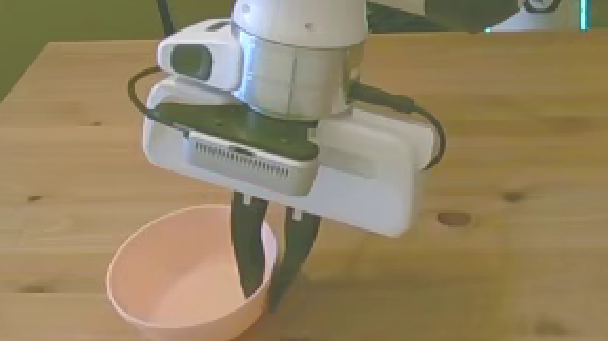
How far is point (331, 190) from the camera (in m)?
0.554
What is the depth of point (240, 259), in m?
0.602
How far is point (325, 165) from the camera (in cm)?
55.0
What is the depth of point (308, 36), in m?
0.501
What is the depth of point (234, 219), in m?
0.593
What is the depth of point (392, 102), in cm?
53.7
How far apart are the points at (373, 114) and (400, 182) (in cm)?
4.7
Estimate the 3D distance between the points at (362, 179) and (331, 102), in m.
0.057
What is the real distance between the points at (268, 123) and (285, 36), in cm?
6.6
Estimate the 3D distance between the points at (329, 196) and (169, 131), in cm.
12.2
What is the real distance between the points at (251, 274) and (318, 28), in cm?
21.3
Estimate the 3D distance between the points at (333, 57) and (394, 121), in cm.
6.1
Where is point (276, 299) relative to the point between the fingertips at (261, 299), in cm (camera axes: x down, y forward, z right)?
-0.4, -1.8, 1.4
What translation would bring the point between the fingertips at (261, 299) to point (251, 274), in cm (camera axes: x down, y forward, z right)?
-2.1, -1.1, -0.6
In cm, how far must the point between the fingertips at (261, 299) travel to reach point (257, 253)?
3.8
